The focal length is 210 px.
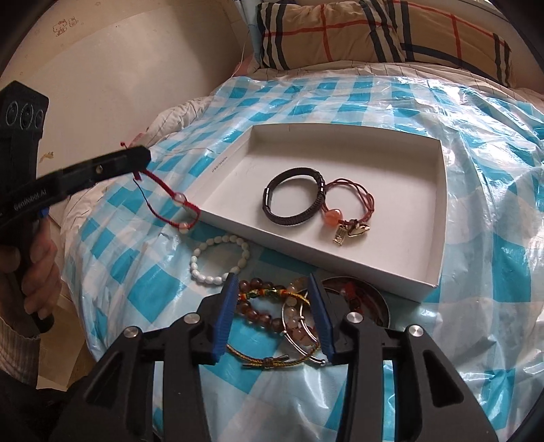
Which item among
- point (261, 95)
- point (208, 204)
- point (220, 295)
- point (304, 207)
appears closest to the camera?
point (220, 295)

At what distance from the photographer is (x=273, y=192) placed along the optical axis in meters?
0.252

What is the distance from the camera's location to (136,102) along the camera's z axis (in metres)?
0.609

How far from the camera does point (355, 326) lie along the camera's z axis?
6.9 cm

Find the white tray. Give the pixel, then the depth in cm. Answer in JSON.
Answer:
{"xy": [439, 204], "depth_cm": 15.4}

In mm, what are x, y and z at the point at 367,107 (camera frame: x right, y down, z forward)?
(194, -249, 348)

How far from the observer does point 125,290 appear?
0.193m

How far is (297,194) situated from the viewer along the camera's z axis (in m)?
0.237

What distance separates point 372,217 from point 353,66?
2.420ft

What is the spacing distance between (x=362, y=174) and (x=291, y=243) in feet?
0.430

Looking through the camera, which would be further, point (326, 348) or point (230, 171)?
point (230, 171)

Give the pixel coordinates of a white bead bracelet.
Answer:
[218, 258]

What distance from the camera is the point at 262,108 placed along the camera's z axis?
495 millimetres

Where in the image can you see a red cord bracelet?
(170,201)

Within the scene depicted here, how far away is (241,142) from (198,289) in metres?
0.235

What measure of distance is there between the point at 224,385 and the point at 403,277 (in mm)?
141

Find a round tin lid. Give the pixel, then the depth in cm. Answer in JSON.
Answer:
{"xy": [374, 303], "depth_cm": 13.8}

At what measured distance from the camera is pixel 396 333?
6.8 cm

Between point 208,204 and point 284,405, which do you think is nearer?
point 284,405

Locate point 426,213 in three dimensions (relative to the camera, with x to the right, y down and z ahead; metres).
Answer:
(0.151, -0.015, 0.166)

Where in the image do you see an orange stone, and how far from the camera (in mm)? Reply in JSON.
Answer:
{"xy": [333, 217], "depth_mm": 187}

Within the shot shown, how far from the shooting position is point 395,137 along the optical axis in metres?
0.204

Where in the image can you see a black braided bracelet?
[294,201]
